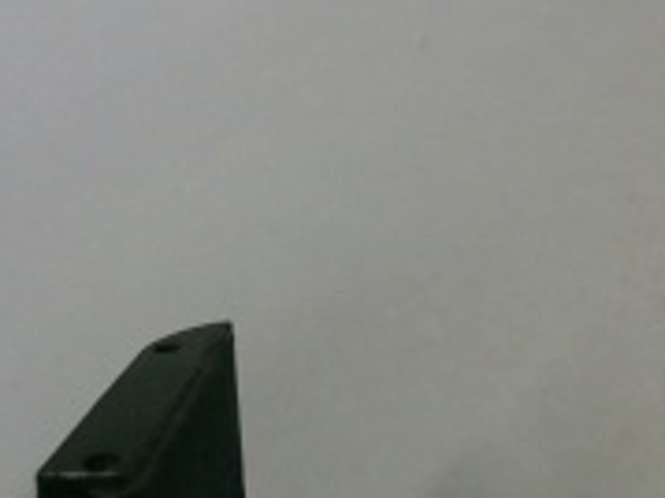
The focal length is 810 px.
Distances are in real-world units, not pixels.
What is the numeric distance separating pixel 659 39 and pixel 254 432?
0.534 feet

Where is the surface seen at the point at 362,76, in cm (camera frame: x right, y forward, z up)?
(0.9, 22.5, 4.7)

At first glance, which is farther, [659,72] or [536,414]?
[659,72]

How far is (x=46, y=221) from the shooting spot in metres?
0.20

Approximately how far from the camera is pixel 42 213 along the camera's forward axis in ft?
0.65

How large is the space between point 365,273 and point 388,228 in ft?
0.05

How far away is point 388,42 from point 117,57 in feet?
0.25

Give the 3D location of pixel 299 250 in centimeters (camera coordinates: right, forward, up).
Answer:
(-0.7, 18.3, -0.1)

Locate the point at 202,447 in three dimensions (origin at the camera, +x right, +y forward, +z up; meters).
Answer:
(-0.013, 0.083, -0.021)

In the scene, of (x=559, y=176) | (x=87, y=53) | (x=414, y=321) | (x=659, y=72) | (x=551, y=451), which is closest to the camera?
(x=551, y=451)

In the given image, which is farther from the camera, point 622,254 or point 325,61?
point 325,61

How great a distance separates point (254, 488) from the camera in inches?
5.66

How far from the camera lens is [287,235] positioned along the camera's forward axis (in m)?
0.19

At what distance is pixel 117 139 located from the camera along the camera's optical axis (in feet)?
0.70

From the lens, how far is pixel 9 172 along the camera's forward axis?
20.8 cm

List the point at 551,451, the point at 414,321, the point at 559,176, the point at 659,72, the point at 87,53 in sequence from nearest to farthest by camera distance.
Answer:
the point at 551,451 < the point at 414,321 < the point at 559,176 < the point at 659,72 < the point at 87,53

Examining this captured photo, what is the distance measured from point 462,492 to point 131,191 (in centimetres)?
10.9

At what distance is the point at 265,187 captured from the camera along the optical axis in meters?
0.20

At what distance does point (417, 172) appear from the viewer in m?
0.20

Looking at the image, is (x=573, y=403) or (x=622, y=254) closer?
(x=573, y=403)

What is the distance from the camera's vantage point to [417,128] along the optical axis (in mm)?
209

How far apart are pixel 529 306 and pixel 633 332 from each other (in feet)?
0.07

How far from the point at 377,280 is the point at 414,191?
1.13 inches
